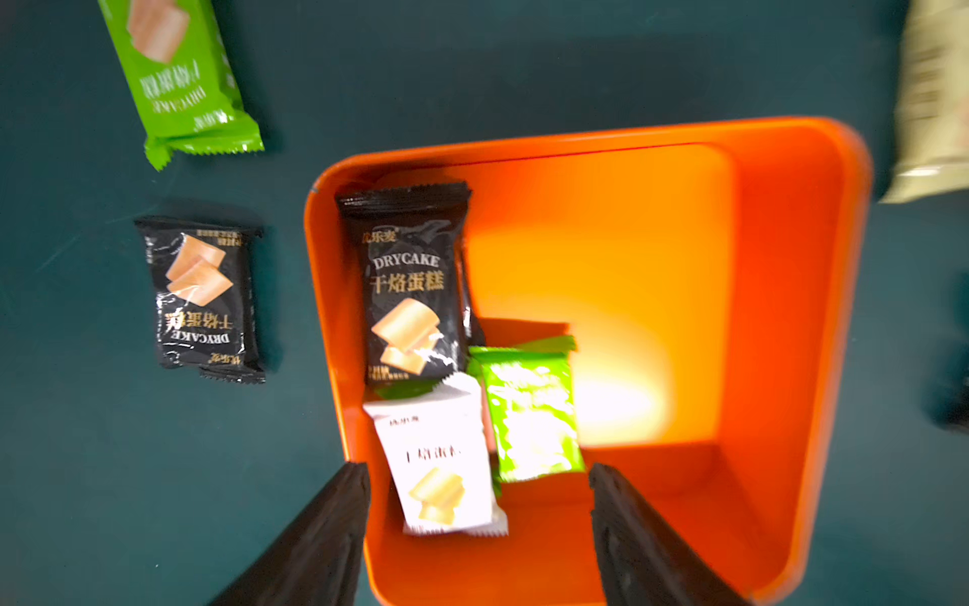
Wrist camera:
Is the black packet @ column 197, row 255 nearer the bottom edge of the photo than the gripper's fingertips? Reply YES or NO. NO
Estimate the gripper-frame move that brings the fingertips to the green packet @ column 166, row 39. left by 5.2 in, up by 4.5 in and forward by 4.4 in
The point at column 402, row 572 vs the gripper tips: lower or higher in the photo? lower
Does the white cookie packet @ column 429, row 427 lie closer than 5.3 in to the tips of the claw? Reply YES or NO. YES
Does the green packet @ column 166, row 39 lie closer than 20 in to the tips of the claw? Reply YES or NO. YES
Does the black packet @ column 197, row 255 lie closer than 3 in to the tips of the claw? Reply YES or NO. NO
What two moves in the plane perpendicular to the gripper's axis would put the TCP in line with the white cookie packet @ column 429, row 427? left by 0.9 in and down by 1.3 in
